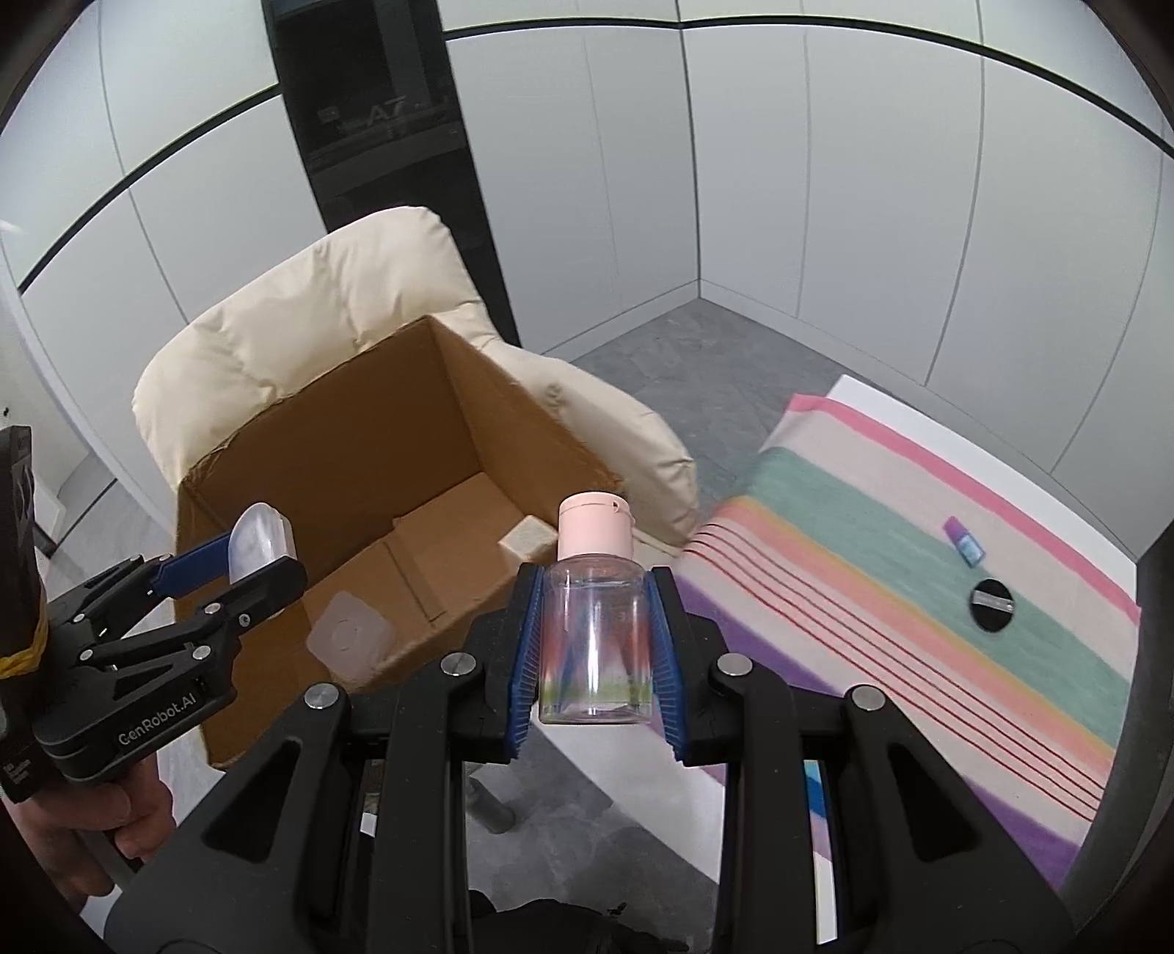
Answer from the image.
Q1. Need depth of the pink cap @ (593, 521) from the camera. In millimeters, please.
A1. 116 millimeters

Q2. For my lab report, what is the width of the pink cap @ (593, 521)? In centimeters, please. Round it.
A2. 2 centimeters

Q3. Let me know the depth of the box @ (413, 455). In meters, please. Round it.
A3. 0.46 meters

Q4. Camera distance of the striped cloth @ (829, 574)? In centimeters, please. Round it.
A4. 35 centimeters

